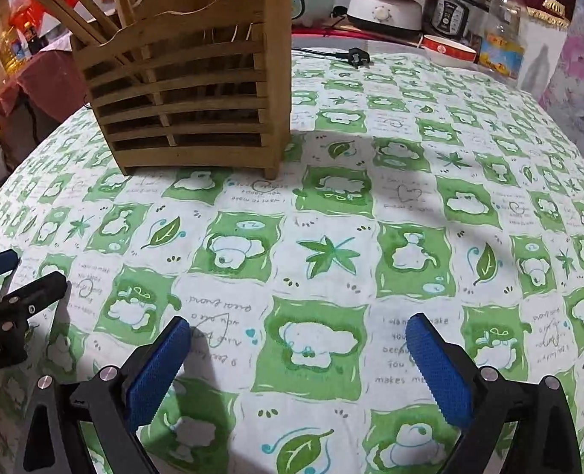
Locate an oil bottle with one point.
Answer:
(501,40)

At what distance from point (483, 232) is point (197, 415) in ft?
0.597

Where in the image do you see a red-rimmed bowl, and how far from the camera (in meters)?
(446, 50), 0.353 meters

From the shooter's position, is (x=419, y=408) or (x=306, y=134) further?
(x=306, y=134)

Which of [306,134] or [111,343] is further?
[306,134]

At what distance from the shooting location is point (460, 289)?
0.112m

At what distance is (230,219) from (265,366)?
0.085 metres

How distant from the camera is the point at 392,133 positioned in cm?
19.8

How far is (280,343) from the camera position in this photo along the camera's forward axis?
0.105 m

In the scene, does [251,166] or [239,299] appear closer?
[239,299]

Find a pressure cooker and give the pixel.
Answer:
(455, 7)

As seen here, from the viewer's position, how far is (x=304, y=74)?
0.298 metres

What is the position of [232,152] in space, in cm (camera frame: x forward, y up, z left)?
(16.0, 5.4, 3.8)

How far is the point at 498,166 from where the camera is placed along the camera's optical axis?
172mm

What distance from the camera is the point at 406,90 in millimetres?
265

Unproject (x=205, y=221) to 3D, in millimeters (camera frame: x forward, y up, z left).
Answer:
(150, 9, 51)

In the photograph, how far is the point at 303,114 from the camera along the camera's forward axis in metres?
0.223

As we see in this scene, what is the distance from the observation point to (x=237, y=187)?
16.6 cm

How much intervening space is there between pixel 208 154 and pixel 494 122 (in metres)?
0.318

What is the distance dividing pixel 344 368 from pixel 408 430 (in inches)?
1.57
